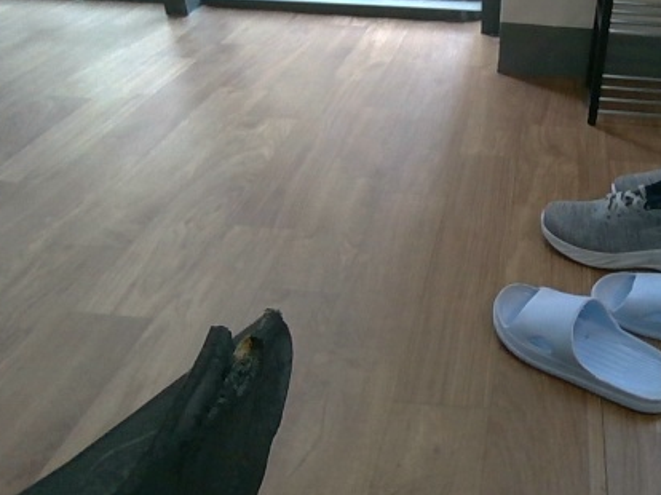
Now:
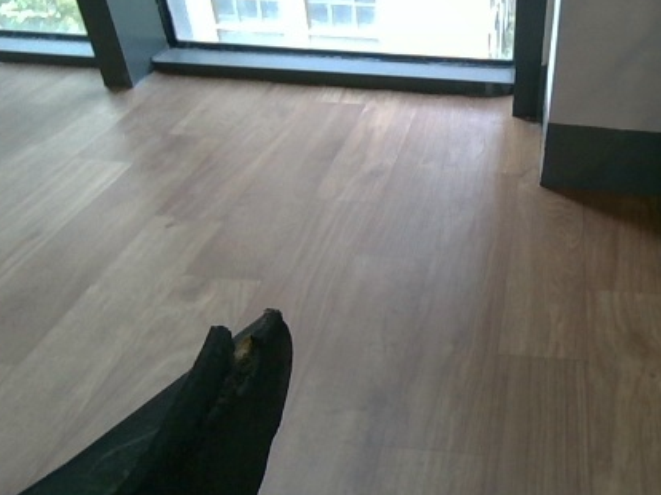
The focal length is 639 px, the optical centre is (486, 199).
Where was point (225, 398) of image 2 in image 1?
on the gripper
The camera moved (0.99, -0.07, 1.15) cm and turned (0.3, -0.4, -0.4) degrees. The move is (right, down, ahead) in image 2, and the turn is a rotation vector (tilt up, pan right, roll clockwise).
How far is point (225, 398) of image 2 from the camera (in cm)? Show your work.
Match in image 1: it moves with the camera, so can't triangulate
Depth by eye ≈ 7.8 cm
